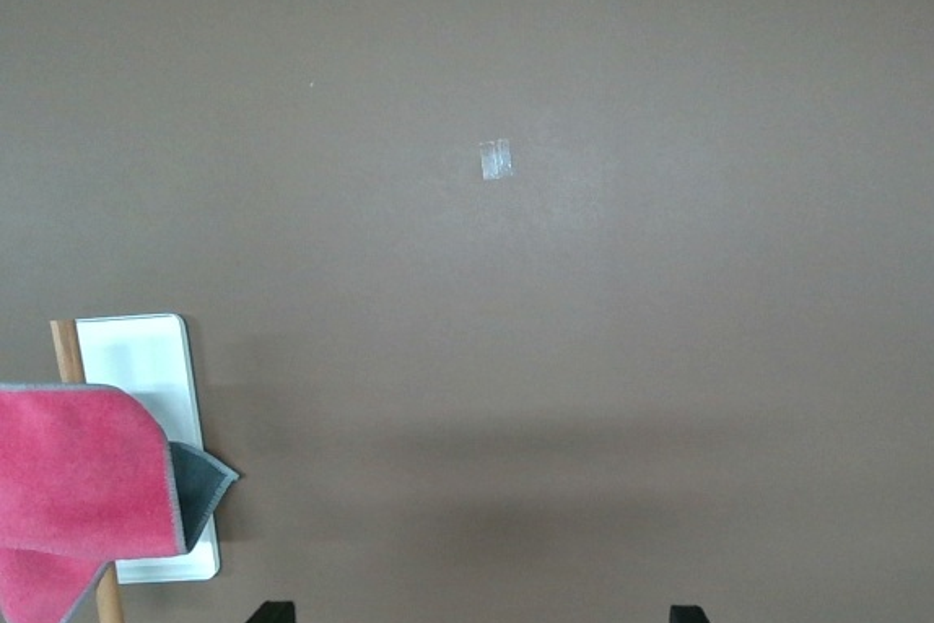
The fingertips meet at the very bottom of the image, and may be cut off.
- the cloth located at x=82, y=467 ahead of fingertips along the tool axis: 27.7 cm.
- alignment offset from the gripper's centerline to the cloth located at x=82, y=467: Left by 30.5 cm; down by 2.6 cm.
